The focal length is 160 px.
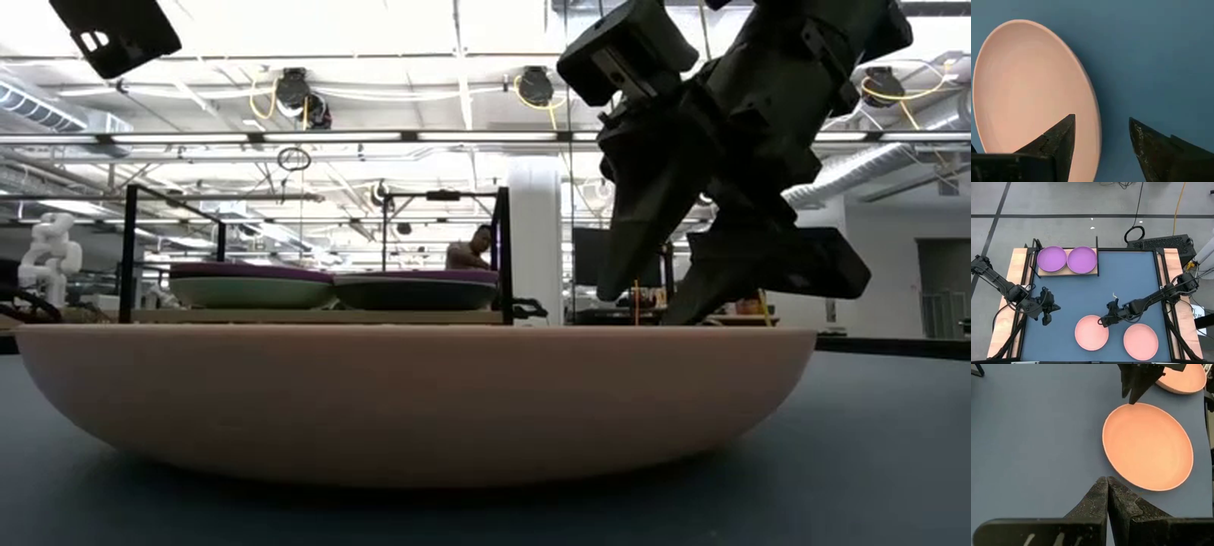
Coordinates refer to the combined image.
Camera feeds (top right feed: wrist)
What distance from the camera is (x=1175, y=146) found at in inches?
2.58

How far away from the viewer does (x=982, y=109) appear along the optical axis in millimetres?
213

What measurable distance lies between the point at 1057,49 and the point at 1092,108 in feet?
0.192

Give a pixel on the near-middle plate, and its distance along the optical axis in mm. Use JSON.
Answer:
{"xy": [1027, 86], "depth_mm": 180}

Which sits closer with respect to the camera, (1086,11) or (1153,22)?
(1153,22)

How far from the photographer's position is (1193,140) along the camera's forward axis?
0.108 m

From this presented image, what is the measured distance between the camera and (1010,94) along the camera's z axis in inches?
7.79

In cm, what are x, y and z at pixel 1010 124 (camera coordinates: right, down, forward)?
(-10.7, 4.4, 20.6)

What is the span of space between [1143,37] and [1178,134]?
7.0 cm

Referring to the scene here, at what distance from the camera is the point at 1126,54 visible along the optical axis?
12.3 cm

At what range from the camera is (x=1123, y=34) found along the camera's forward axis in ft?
0.400

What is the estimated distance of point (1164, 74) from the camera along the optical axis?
0.366 feet

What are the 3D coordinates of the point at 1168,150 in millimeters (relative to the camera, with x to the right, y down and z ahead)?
(29, 23, 64)

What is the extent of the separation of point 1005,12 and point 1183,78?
7.95 inches

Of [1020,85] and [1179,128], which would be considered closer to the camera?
[1179,128]

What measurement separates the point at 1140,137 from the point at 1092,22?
97mm

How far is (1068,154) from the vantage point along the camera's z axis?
0.082 m

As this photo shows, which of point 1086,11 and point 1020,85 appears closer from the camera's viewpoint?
point 1086,11
